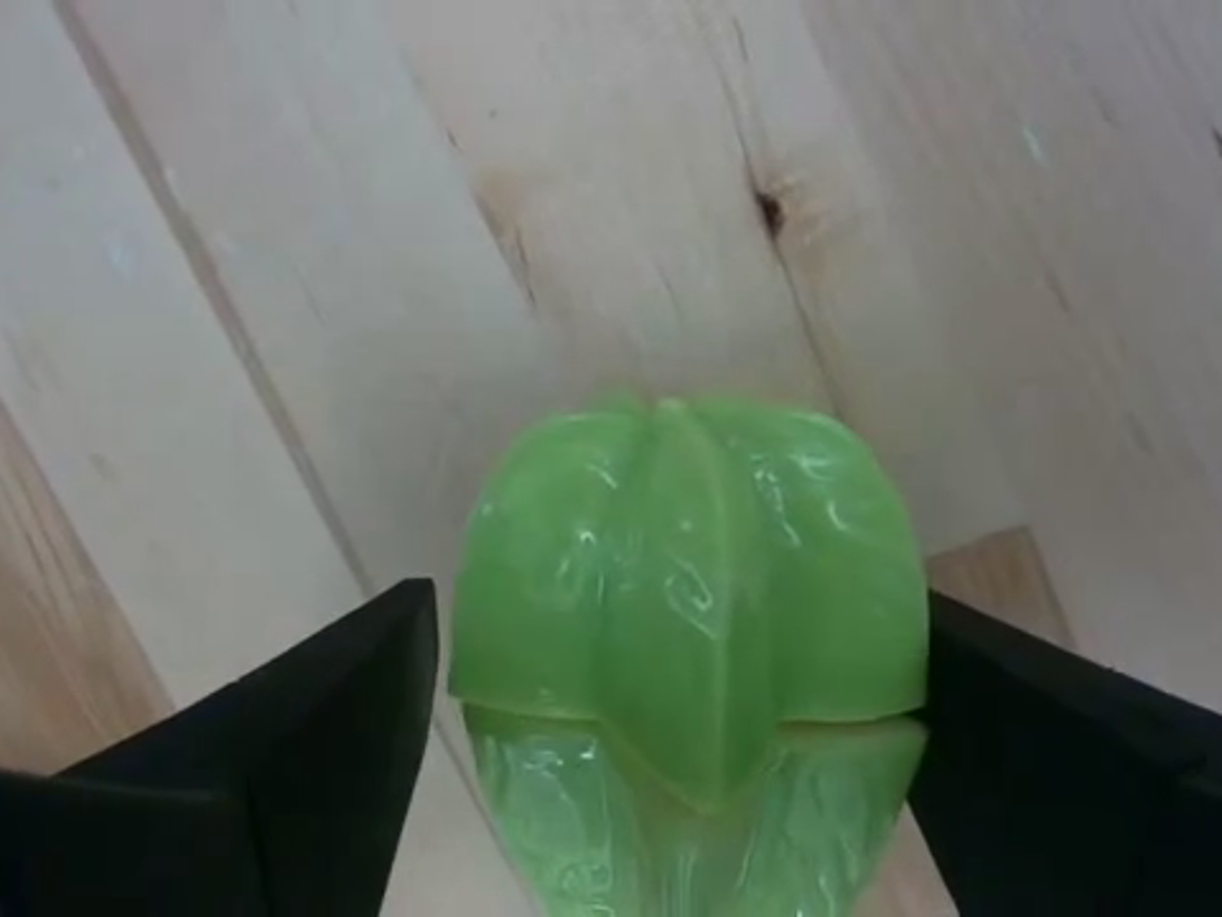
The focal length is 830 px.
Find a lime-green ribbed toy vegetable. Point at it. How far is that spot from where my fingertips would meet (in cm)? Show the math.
Where the fingertips would meet: at (639, 611), depth ≈ 11.0 cm
Lime-green ribbed toy vegetable: at (693, 610), depth ≈ 8.1 cm
Forward = object depth − fingertip depth = 8.1 − 11.0 = -2.9 cm
Right of the fingertips ≈ 0.3 cm
Down from the fingertips ≈ -0.5 cm
Straight-line distance = √(forward² + right² + down²) = √((-2.9)² + 0.3² + (-0.5)²) = 3.0 cm
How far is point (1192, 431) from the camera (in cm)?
9.9
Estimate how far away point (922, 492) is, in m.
0.108
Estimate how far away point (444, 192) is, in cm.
11.3
